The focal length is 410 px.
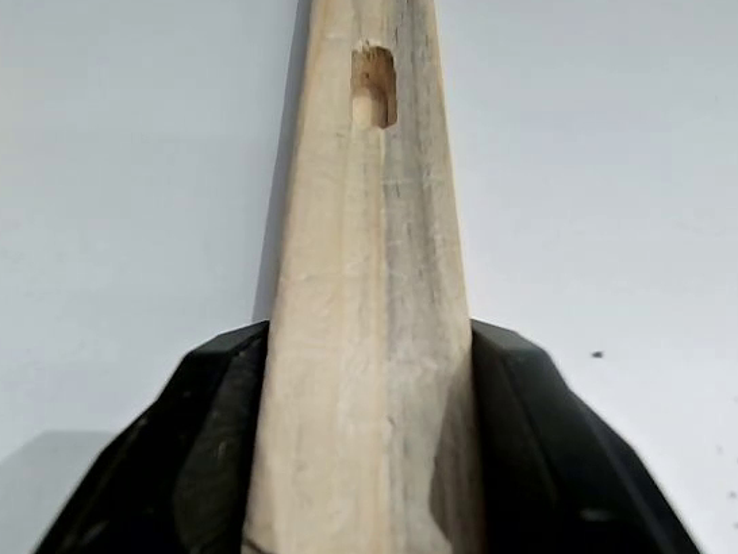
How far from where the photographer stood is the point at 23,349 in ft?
0.348

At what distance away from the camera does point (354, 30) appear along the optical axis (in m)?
0.134

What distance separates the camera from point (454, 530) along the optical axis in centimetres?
6.5

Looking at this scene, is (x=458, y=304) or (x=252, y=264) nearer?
(x=458, y=304)

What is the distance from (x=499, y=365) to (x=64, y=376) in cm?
10.3

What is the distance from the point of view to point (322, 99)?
0.392 ft

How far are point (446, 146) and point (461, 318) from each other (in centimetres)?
5.1

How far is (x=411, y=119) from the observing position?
0.383ft

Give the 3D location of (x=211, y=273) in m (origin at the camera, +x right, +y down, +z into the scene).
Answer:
(-0.044, -0.001, 0.117)

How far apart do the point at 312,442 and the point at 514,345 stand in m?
0.040

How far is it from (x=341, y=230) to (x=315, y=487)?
5.5cm

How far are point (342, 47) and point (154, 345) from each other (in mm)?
101

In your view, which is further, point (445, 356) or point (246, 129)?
point (246, 129)

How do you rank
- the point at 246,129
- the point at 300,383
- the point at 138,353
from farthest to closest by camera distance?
the point at 246,129, the point at 138,353, the point at 300,383

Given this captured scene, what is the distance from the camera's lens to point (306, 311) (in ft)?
0.280

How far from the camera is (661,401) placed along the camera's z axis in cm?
9.9

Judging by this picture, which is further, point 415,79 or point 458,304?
point 415,79

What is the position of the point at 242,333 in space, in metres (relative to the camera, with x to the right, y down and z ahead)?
(-0.026, 0.012, 0.085)

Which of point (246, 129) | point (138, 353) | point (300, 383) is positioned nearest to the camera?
point (300, 383)

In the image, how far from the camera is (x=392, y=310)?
86 millimetres

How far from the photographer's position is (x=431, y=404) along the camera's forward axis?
7.6cm

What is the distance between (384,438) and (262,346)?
3.0cm

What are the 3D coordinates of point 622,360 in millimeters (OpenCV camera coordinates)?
(66, 22, 104)
